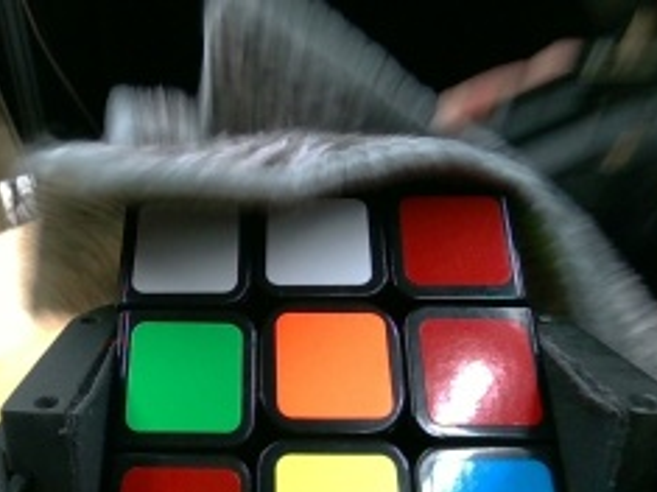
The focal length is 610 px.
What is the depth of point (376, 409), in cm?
8.5
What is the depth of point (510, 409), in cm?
8.5
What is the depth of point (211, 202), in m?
0.10
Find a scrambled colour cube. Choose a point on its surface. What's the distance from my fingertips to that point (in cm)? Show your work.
Where the fingertips would meet: at (302, 375), depth ≈ 11.4 cm
Scrambled colour cube: at (336, 401), depth ≈ 8.6 cm
Ahead = object depth − fingertip depth = 8.6 − 11.4 = -2.8 cm
Right of the fingertips ≈ 0.3 cm
Down from the fingertips ≈ 0.2 cm
Straight-line distance = √(ahead² + right² + down²) = √((-2.8)² + 0.3² + 0.2²) = 2.8 cm
